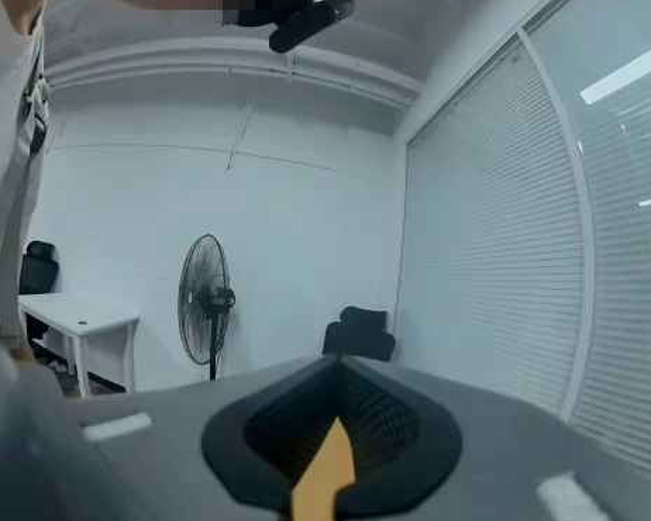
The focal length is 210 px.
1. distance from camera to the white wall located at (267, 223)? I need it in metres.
Close to 1.555 metres.
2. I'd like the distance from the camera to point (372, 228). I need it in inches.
It's about 65.0 inches away.
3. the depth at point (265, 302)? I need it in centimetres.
Point (265, 302) sits about 152.6 centimetres away.
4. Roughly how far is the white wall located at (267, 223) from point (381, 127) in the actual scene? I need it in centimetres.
134.5 centimetres
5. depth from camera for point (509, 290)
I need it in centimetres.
Its depth is about 58.6 centimetres.
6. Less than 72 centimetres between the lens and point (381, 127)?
No.
